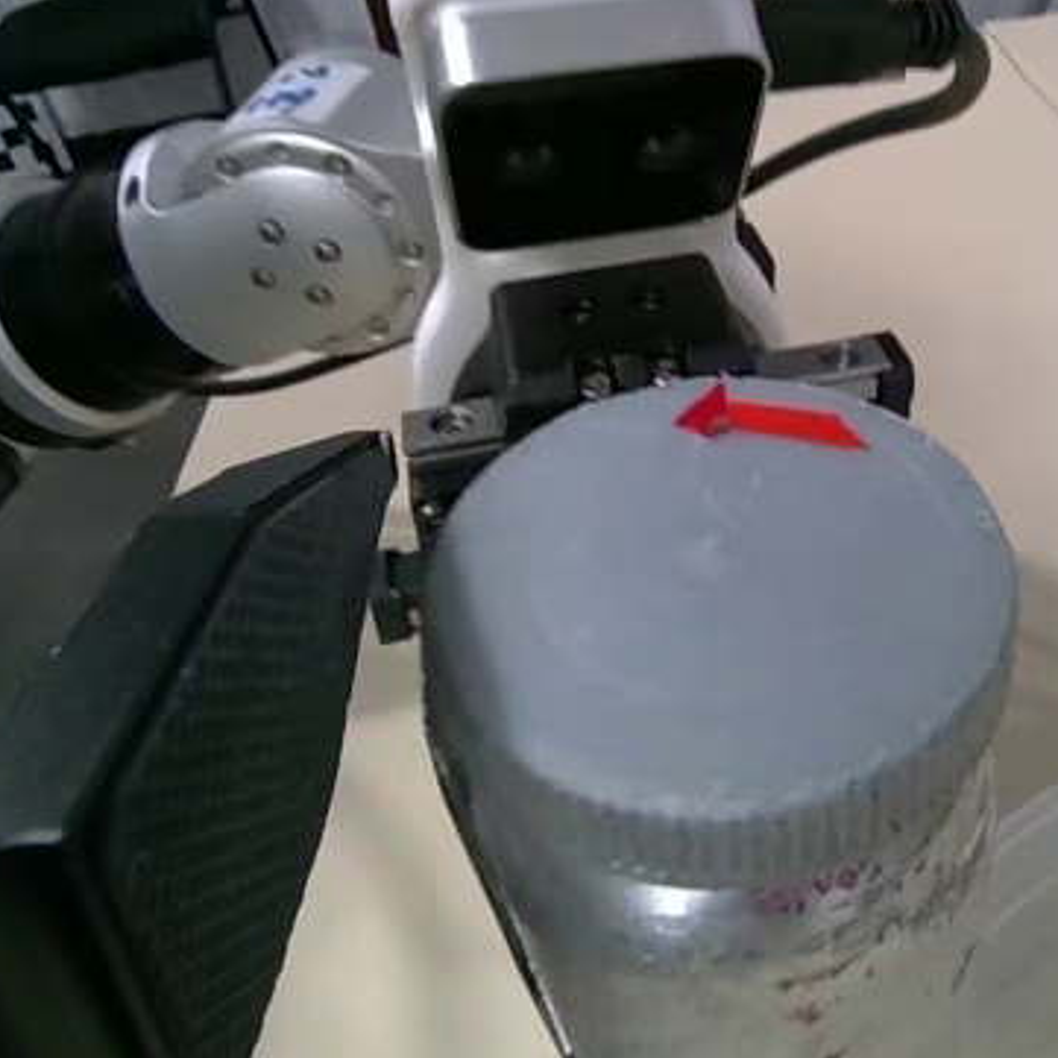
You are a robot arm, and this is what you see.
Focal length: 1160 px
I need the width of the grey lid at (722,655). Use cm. 4.5 centimetres
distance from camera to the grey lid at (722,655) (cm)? 8.2 centimetres
